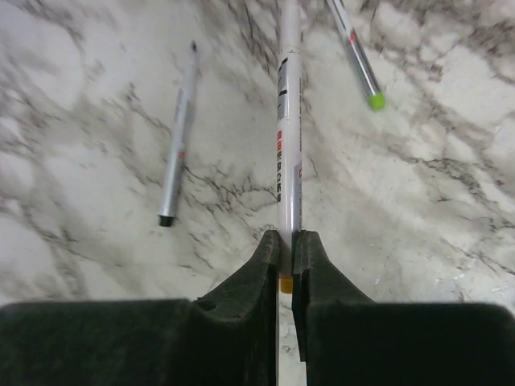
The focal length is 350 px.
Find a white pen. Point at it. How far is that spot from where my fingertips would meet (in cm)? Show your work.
Where the fingertips would meet: at (293, 238), depth ≈ 14.9 cm
White pen: at (187, 92), depth ≈ 24.9 cm
Forward = object depth − fingertip depth = 24.9 − 14.9 = 10.0 cm
Right of the fingertips ≈ -8.1 cm
Down from the fingertips ≈ -9.2 cm
Straight-line distance = √(forward² + right² + down²) = √(10.0² + (-8.1)² + (-9.2)²) = 15.8 cm
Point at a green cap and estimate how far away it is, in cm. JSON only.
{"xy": [376, 100], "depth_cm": 22.9}
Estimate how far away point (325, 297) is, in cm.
8.0
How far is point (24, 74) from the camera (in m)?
0.279
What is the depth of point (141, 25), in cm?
26.9
